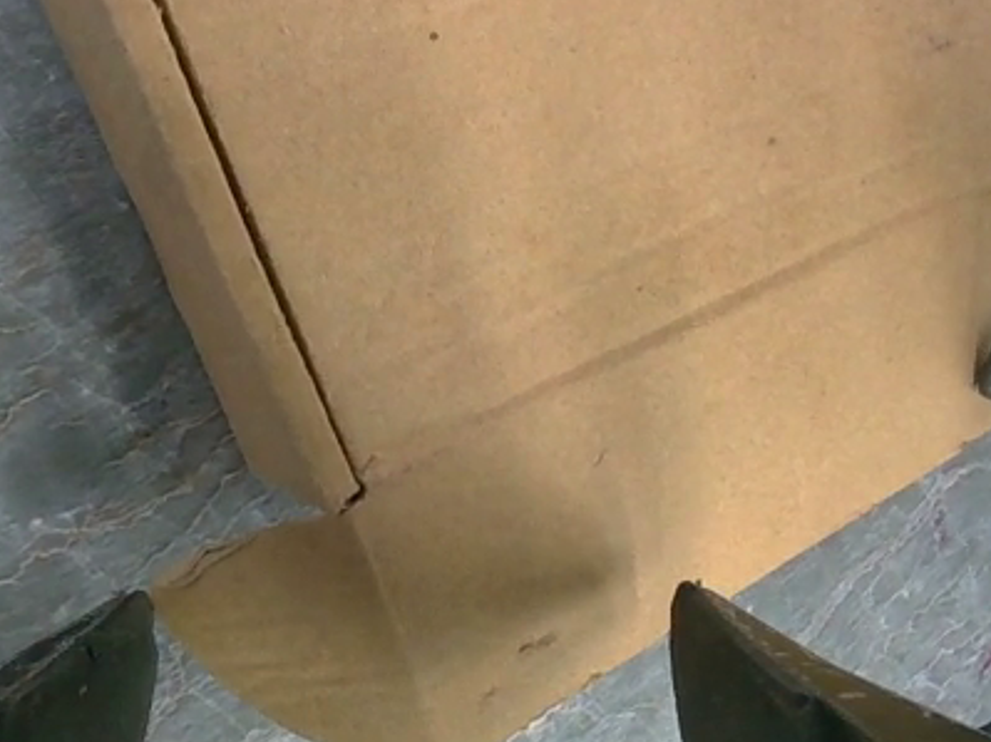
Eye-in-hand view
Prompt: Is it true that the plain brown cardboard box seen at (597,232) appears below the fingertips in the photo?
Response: No.

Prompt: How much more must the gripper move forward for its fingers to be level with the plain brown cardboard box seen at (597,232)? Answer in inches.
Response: 1.5 in.

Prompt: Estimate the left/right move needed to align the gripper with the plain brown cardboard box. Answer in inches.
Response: 1.1 in to the right.

